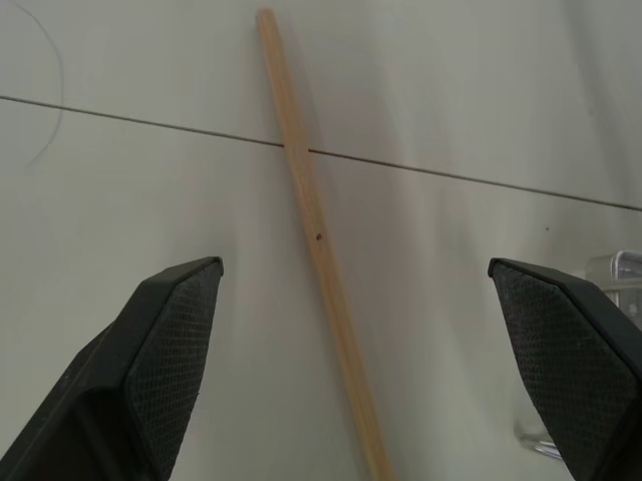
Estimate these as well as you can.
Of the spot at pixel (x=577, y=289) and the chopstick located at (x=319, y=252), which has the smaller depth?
Closer: the spot at pixel (x=577, y=289)
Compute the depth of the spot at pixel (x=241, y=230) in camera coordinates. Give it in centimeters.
That's 13.9 centimeters.
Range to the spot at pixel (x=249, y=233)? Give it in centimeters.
It's 13.9 centimeters away.
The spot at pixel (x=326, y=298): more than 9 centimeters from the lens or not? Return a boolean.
True
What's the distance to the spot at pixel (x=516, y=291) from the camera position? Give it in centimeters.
About 9.2 centimeters.
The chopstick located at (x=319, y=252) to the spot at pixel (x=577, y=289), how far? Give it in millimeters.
About 82 millimeters.
